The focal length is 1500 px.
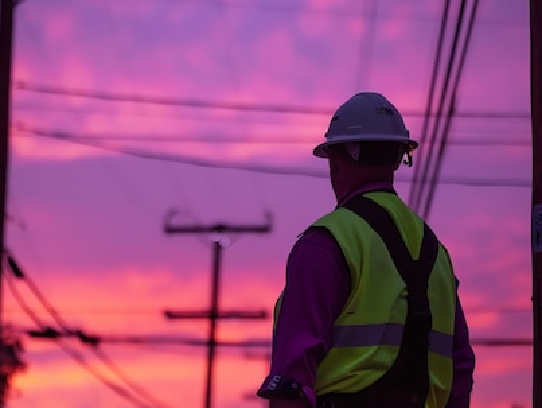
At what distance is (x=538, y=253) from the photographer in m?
5.94

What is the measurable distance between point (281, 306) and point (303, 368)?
0.90ft

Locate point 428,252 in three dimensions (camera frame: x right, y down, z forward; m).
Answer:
(0.54, 0.17, 5.16)

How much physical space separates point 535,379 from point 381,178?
45.5 inches

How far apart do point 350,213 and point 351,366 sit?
0.53 m

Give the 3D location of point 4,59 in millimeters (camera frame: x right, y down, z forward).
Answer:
(-3793, -2051, 21276)

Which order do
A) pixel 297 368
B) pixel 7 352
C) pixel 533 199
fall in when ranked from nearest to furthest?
pixel 297 368 < pixel 533 199 < pixel 7 352

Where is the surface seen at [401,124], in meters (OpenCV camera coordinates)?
(0.46, -0.28, 5.30)

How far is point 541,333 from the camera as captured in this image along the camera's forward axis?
229 inches

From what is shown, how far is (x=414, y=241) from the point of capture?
16.8ft

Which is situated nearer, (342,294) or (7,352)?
(342,294)

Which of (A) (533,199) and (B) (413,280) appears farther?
(A) (533,199)

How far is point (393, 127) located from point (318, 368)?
0.93 m

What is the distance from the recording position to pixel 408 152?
539cm

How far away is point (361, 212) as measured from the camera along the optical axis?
505cm

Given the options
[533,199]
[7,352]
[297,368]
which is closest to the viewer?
[297,368]

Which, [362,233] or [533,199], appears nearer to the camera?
[362,233]

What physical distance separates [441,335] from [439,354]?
0.21ft

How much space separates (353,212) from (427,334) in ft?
1.56

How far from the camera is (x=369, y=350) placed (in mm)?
4844

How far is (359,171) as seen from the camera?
5252 mm

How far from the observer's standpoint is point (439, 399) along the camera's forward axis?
5143 millimetres

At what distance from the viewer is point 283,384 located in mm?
4681
